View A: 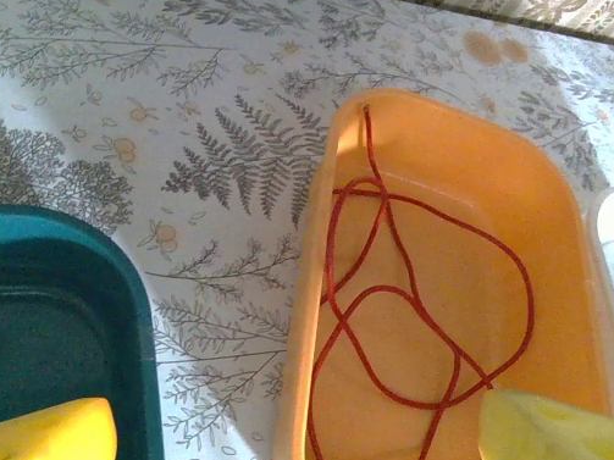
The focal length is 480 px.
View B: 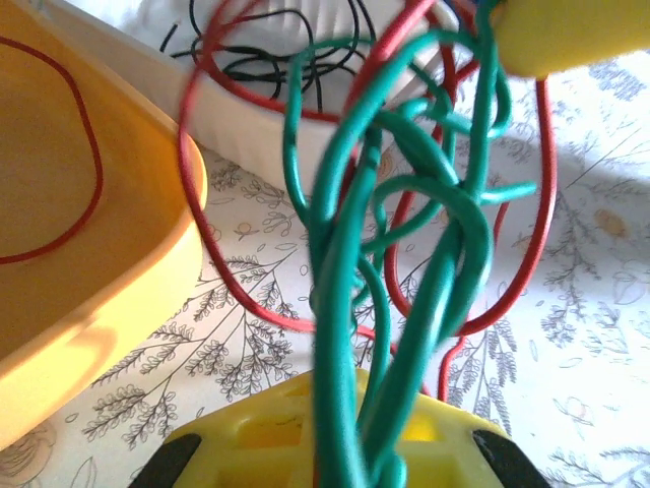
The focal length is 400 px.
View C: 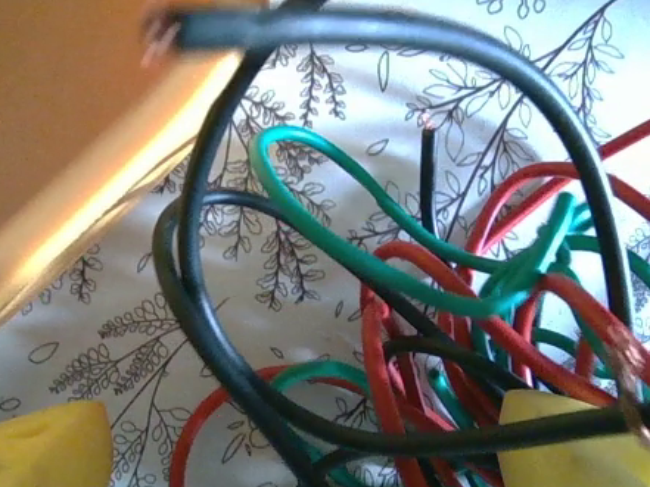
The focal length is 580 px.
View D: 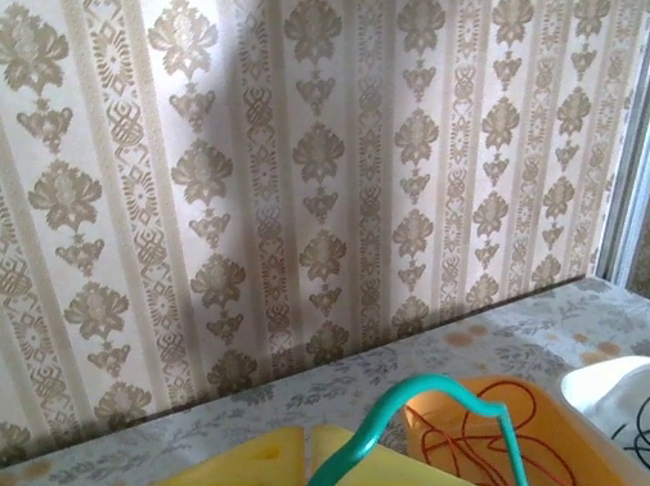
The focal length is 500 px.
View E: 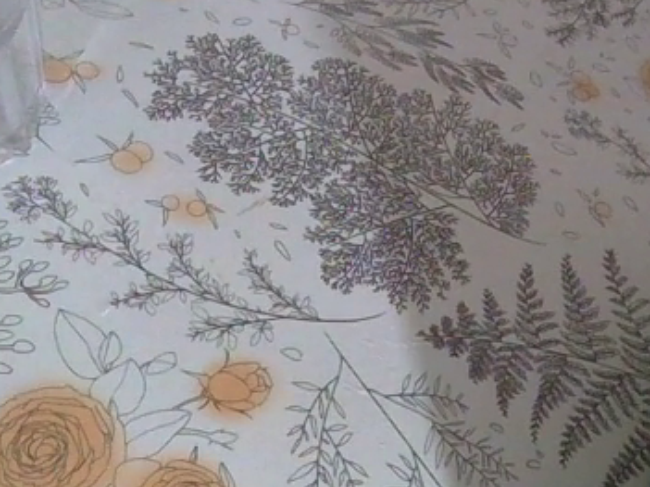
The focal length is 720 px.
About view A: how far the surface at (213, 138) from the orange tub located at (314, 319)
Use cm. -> 15.0 centimetres.
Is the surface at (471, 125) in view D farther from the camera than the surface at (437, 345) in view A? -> Yep.
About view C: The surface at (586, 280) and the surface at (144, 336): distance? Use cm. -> 9.9 centimetres.
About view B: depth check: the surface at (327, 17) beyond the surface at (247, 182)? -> Yep.
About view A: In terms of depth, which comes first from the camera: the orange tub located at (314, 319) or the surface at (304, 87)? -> The orange tub located at (314, 319).
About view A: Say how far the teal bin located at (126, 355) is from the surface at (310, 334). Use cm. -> 7.8 centimetres.
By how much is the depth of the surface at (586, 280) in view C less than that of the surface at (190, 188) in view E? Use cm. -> 13.2 centimetres.
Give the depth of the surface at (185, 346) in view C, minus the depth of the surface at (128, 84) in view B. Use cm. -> -4.8 centimetres.
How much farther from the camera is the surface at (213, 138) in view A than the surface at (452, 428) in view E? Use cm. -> 7.0 centimetres.
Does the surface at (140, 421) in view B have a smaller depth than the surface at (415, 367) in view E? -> Yep.
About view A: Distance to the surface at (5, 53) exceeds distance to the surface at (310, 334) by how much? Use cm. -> 7.6 centimetres.
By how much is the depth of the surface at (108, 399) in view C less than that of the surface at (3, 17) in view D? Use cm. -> 29.9 centimetres.
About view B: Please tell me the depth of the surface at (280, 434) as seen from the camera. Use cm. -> 7.3 centimetres.
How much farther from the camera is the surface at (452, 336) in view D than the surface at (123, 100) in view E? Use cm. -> 47.2 centimetres.
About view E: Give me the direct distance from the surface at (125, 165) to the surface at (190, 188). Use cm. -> 2.3 centimetres.
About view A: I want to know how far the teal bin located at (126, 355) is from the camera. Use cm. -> 19.4 centimetres.
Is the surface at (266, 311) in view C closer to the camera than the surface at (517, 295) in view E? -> Yep.
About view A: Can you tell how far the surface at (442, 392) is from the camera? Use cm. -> 27.5 centimetres.
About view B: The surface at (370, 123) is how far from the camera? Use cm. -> 7.1 centimetres.
